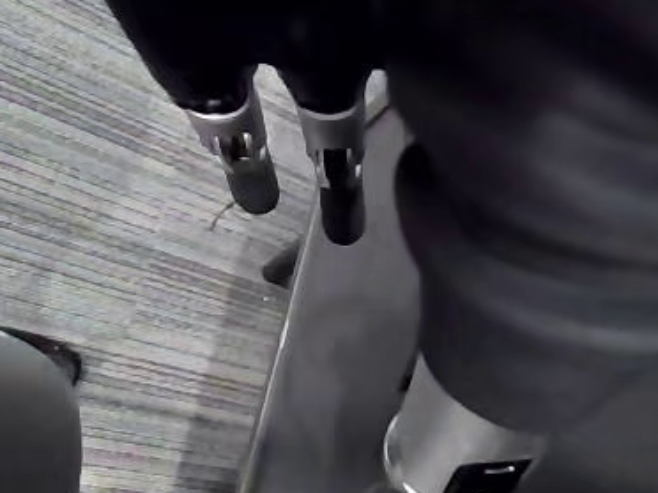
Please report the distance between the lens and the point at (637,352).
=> 69 millimeters
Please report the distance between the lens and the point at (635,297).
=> 66 millimeters
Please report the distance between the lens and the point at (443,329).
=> 86 millimeters
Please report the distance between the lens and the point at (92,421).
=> 562 millimeters
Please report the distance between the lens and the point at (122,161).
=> 615 millimeters
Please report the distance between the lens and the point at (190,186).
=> 637 millimeters
